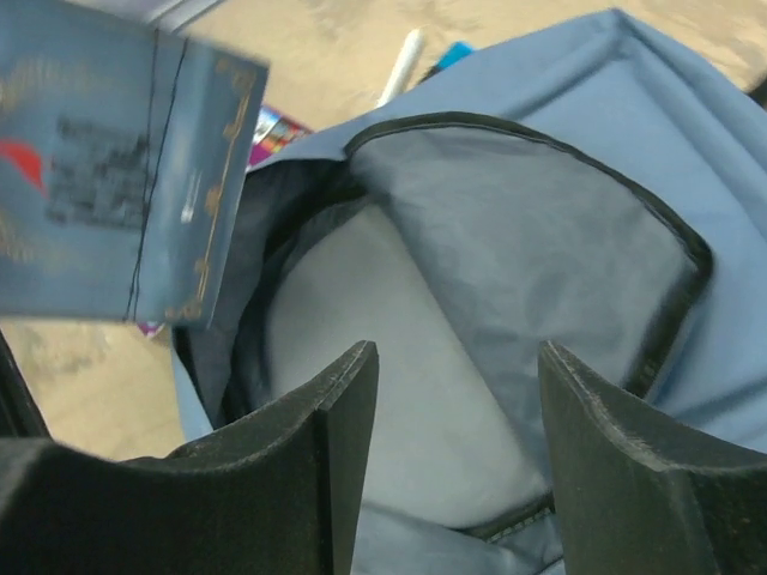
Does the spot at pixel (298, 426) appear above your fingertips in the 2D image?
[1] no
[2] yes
[1] no
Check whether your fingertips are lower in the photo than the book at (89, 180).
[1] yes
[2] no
[1] yes
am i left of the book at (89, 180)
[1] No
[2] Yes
[1] No
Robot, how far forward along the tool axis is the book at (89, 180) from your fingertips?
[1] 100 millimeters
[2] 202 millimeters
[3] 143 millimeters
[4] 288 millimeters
[1] 100 millimeters
